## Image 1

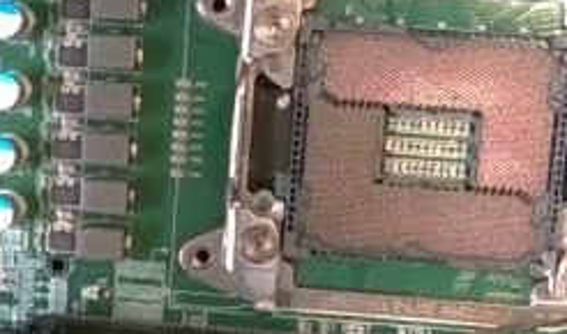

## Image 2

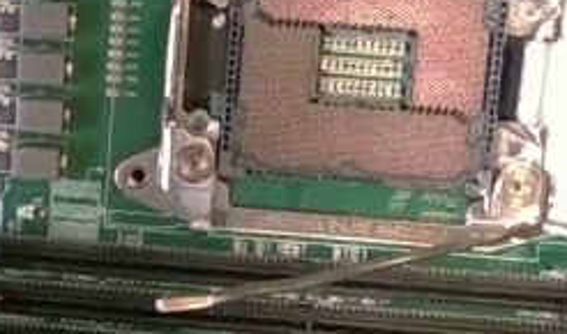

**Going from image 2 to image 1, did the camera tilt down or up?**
Up.

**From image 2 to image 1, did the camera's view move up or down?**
Up.

